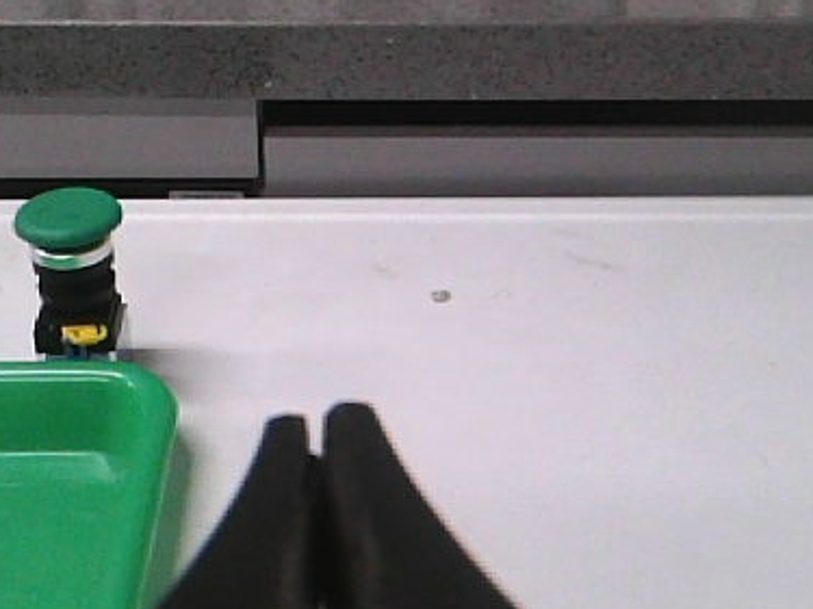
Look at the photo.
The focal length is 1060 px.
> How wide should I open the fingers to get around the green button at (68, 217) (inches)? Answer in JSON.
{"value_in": 1.4}
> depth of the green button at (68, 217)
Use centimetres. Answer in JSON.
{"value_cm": 38.3}
